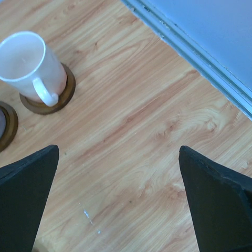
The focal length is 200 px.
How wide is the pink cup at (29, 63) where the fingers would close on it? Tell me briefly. The pink cup at (29, 63) is roughly 83 millimetres across.
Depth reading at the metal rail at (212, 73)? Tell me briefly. In camera coordinates, the metal rail at (212, 73) has a depth of 363 millimetres.
